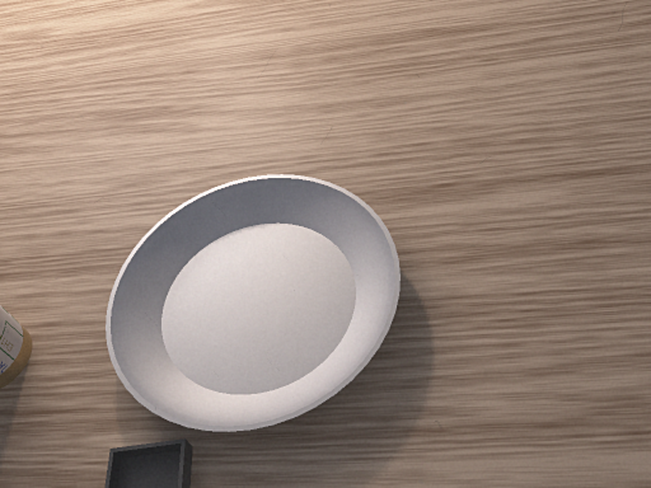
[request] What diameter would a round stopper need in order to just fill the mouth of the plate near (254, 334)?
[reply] 233 millimeters
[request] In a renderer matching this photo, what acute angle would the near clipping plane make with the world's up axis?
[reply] 51°
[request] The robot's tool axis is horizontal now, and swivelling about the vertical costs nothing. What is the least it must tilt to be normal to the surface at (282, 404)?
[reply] 57°
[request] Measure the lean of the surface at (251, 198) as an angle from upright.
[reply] 57°
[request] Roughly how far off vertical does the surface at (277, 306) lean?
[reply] 90°
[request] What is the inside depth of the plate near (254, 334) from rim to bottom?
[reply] 23 millimeters
